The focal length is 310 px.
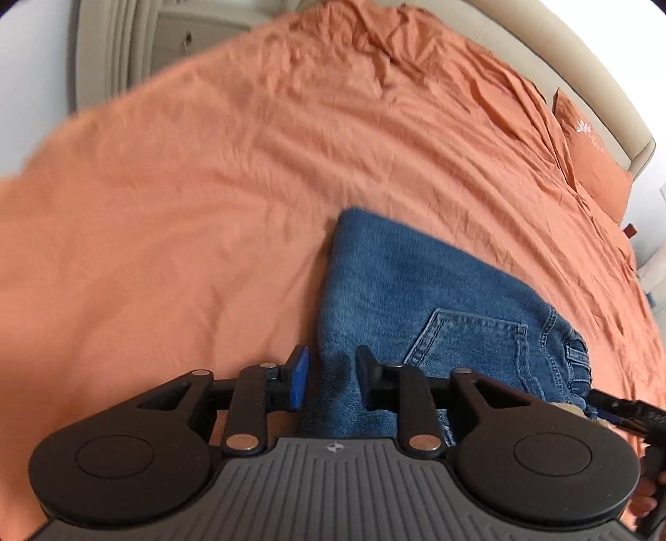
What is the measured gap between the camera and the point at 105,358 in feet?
0.393

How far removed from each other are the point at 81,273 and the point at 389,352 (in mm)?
188

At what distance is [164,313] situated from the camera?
0.494 feet

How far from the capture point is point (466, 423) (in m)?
0.072

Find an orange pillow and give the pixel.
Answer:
(591, 150)

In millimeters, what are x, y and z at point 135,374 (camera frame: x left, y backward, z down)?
(98, -126, 48)

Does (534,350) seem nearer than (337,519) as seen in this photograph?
No

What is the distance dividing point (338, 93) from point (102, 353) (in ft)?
1.377

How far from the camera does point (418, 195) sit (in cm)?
31.9

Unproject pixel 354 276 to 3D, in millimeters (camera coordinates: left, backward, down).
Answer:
(-15, -206, -2)

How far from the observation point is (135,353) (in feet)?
0.428

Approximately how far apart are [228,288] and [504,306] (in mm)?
227

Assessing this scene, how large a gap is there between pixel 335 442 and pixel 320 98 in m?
0.410

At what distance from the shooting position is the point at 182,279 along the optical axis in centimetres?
16.6

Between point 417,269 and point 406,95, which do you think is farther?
point 406,95

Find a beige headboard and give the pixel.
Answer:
[604,96]

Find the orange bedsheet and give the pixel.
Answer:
(167, 208)

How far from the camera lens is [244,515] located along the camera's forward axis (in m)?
0.039

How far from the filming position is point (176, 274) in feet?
0.544

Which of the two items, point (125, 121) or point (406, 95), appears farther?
point (406, 95)
